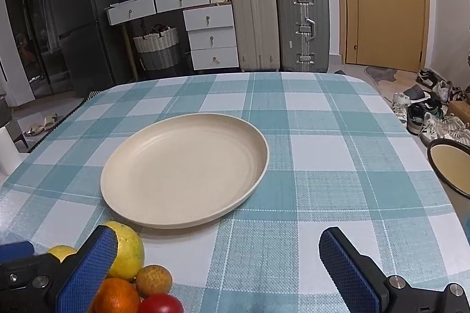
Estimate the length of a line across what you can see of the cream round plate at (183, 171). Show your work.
Actual span ≈ 19.1 cm
Edges: (101, 192), (268, 150)
Span in the image = √((268 − 101)² + (192 − 150)²) = 172 px
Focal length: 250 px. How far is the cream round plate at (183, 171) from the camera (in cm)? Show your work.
Distance from the camera = focal length × actual span / span in the image = 250 × 19.1 / 172 = 27.8 cm
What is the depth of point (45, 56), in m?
1.907
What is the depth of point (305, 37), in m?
1.401
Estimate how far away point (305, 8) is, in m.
1.272
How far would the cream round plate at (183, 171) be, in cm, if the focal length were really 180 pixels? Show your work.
Distance from the camera = focal length × actual span / span in the image = 180 × 19.1 / 172 = 20.0 cm
